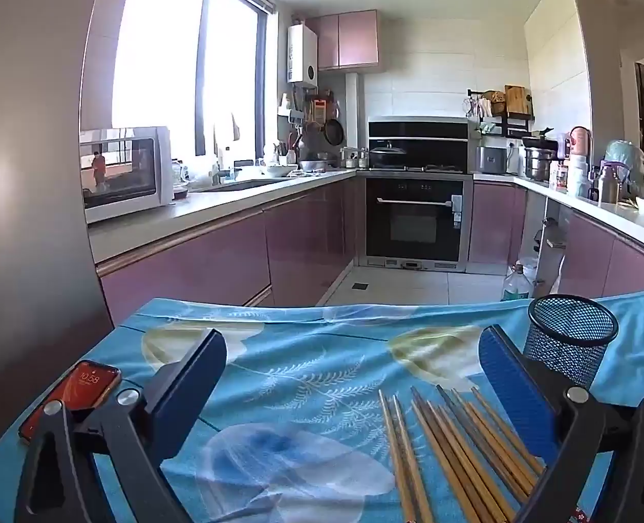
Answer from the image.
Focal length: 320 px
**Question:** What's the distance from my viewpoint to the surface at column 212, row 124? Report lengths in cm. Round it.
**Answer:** 176 cm.

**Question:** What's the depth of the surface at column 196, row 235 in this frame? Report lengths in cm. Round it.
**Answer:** 83 cm.

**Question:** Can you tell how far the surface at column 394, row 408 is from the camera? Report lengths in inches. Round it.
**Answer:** 10 in.

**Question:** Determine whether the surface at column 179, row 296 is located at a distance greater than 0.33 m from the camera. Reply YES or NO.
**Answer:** YES.

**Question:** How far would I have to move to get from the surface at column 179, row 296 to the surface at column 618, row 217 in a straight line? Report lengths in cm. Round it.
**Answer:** 130 cm.

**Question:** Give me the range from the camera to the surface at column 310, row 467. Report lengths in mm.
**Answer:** 206 mm.

